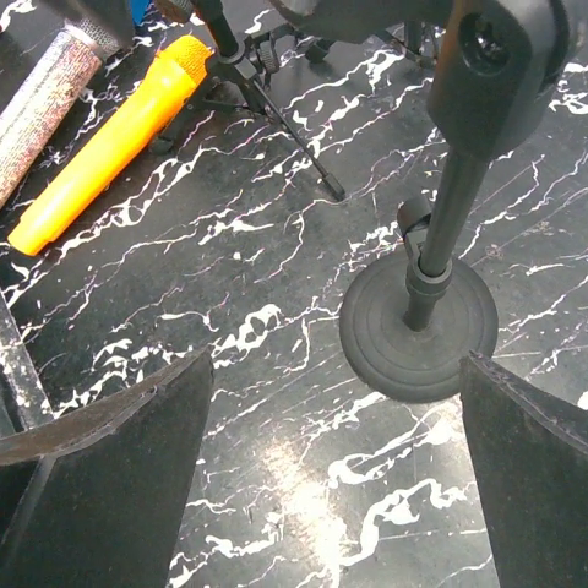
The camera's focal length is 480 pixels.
<question>Estimate the distance between the camera and the microphone located at (179, 67).
A. 139mm B. 665mm C. 234mm D. 395mm</question>
<answer>D</answer>
<question>Work out how far left or right the microphone located at (179, 67) is from the claw.
A. left 131mm B. right 131mm</question>
<answer>A</answer>
